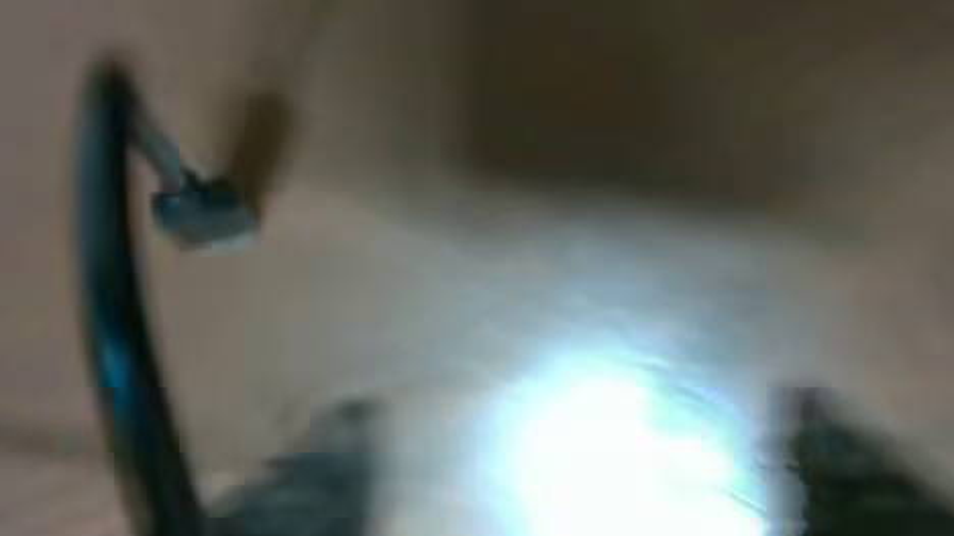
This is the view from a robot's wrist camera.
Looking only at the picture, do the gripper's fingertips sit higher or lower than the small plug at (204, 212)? In the picture, the gripper's fingertips appear lower than the small plug at (204, 212).
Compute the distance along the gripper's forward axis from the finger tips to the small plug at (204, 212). I'd say 7.3 centimetres.
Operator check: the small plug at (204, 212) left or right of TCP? Easy: left.
